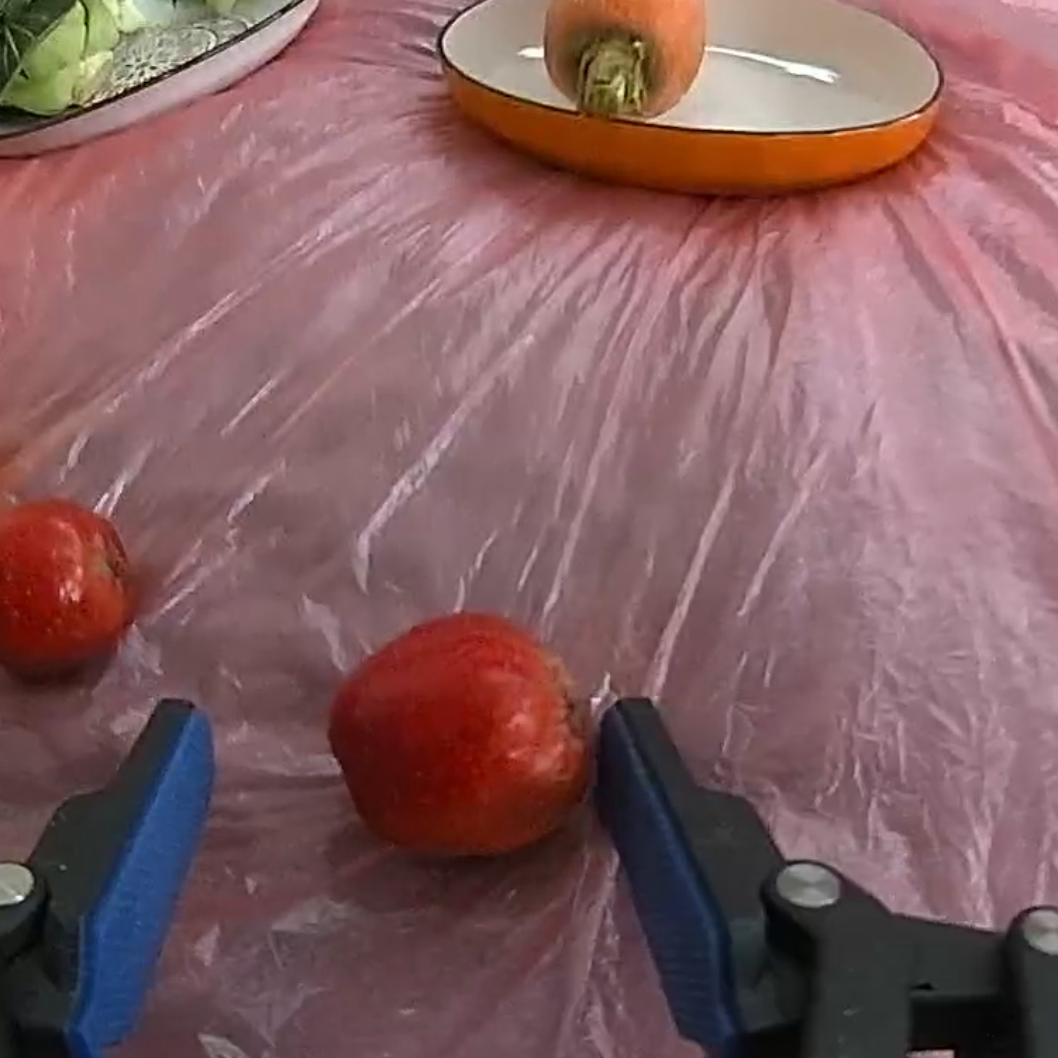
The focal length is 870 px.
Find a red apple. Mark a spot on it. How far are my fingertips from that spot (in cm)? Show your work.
Where the fingertips would meet: pixel (410, 731), depth ~ 12.9 cm
Red apple: pixel (459, 731), depth ~ 10.2 cm
Forward = object depth - fingertip depth = 10.2 - 12.9 = -2.7 cm
Right of the fingertips ~ 0.6 cm
Down from the fingertips ~ -0.8 cm
Total distance = sqrt(forward**2 + right**2 + down**2) = sqrt((-2.7)**2 + 0.6**2 + (-0.8)**2) = 2.9 cm
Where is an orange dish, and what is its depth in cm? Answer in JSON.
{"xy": [692, 147], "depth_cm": 19.9}
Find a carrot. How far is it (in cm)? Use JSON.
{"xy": [629, 6], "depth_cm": 20.9}
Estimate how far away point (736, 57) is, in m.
0.254
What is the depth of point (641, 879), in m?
0.091
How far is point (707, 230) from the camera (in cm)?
19.4
